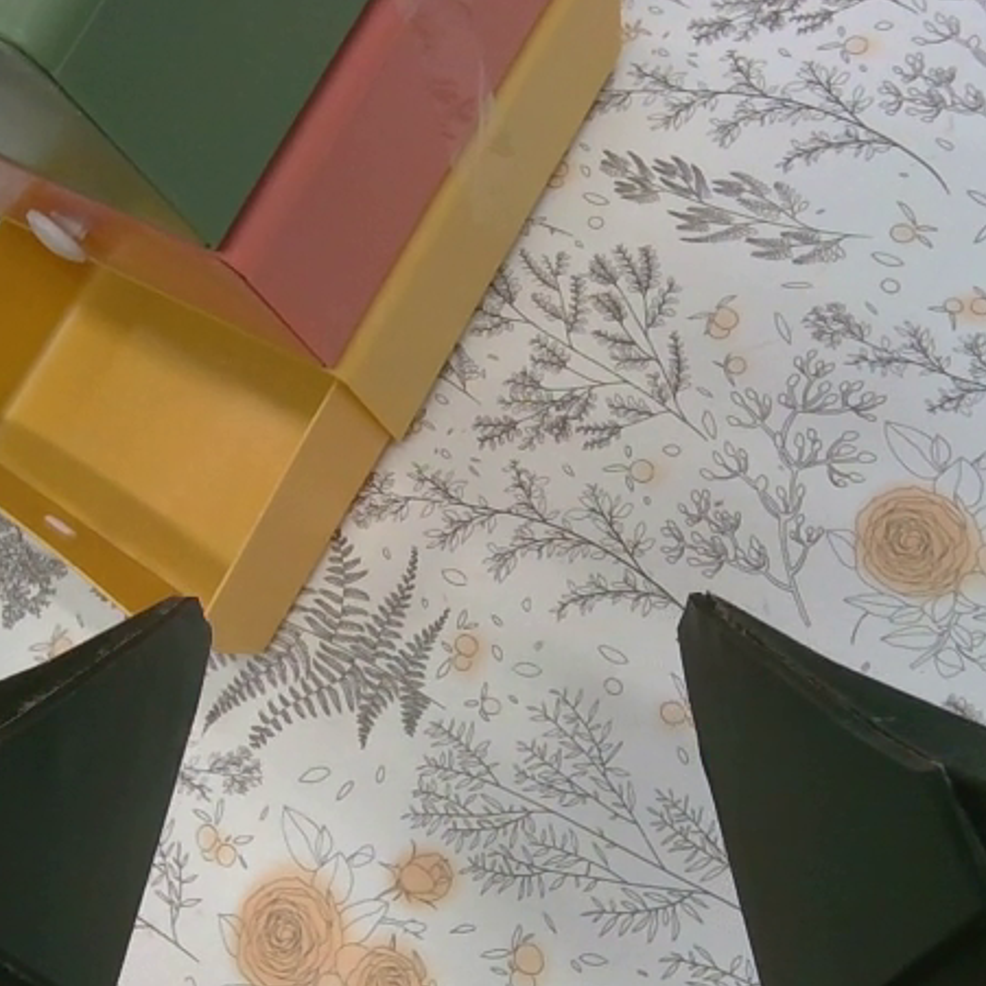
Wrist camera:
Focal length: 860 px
**Question:** I'm aiming for the boxy yellow drawer at (182, 458): left or right from here?
**Answer:** left

**Question:** What is the remaining forward travel for the fingers to reach the boxy yellow drawer at (182, 458)? Use millimeters. Leave out the unit.
**Answer:** 175

